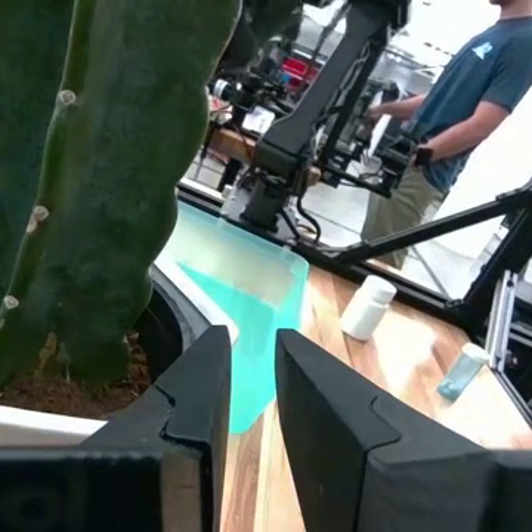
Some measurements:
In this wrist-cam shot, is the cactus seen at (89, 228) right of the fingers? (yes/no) No
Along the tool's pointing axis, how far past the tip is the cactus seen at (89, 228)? Close to 4.3 centimetres.
